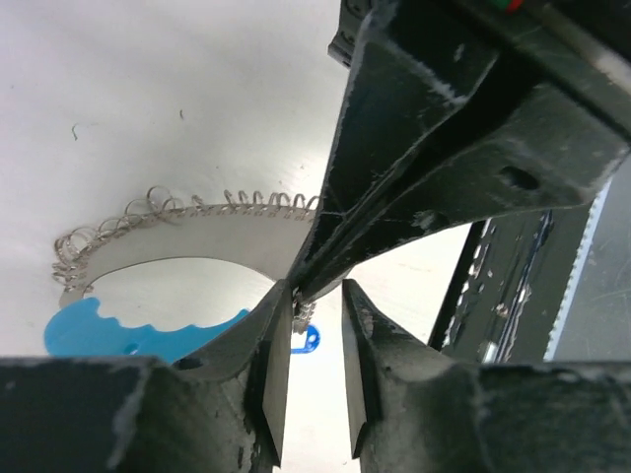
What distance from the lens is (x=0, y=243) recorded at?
0.755 ft

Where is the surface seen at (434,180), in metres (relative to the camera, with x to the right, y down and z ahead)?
(0.025, -0.012, 0.085)

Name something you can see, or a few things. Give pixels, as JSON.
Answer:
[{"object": "keyring", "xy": [252, 201]}]

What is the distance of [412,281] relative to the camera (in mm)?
323

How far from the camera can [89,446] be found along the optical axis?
0.029 meters

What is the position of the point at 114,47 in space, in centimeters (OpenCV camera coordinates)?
(-13.4, -12.2, 24.6)

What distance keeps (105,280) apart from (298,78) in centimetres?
19.5

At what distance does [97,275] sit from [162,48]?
0.512 ft

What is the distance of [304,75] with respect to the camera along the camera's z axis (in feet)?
0.941

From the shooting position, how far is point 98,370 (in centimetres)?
3.3

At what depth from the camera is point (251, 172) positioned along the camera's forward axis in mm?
277

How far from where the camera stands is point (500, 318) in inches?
13.81

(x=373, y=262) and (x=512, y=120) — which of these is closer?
(x=512, y=120)

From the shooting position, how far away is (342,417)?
1.007ft

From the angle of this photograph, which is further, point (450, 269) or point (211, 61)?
point (450, 269)

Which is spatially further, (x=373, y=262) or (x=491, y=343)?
(x=491, y=343)

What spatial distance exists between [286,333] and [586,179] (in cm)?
9.8

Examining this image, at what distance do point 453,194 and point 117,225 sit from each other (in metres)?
0.231
